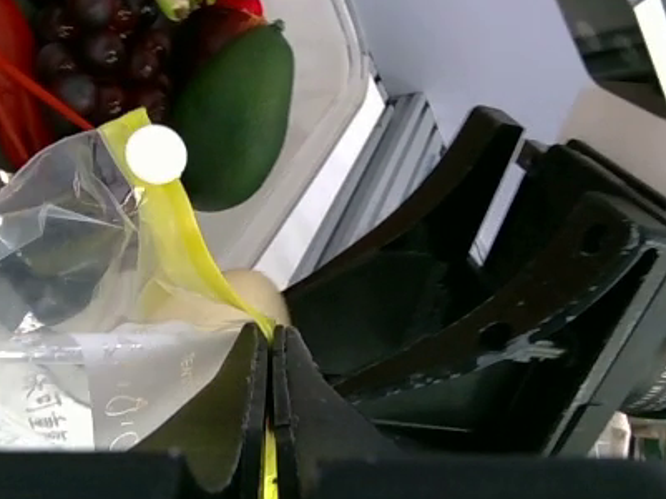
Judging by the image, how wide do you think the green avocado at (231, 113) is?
~0.058 m

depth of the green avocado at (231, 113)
~0.309 m

